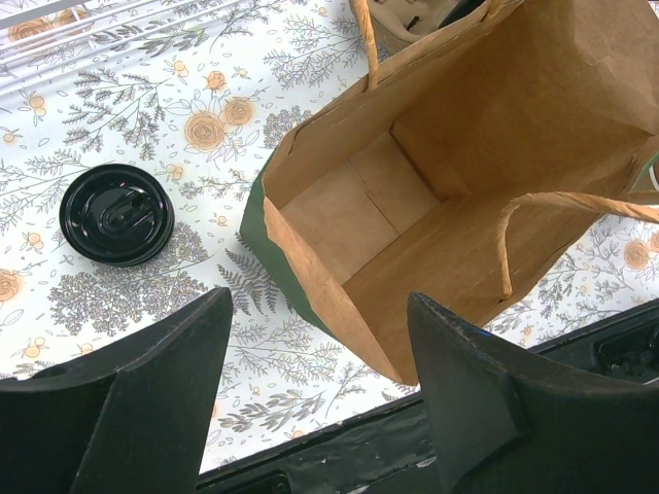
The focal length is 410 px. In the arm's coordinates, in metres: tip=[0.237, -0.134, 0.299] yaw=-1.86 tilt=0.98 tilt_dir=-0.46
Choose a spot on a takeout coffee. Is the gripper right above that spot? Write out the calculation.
Takeout coffee: at (115, 214)
Spot straight below the gripper: (308, 298)
Gap right in the image ≈ -0.131 m
Gap up in the image ≈ 0.068 m
Image right, in the arm's axes = (cos(yaw), sin(yaw)) = (cos(-1.86), sin(-1.86)) = (-0.285, -0.958)
Image up, in the arm's axes = (-sin(yaw), cos(yaw)) = (0.958, -0.285)
Move = gap right × image right + gap up × image up = -0.131 × (-0.285, -0.958) + 0.068 × (0.958, -0.285) = (0.102, 0.106) m
Goal = tip + move = (0.237, -0.134) + (0.102, 0.106) = (0.339, -0.028) m
Length of the move = √(0.102² + 0.106²) = 0.147 m
Lined up (within 0.02 m)? 0.147 ≥ 0.02, so no
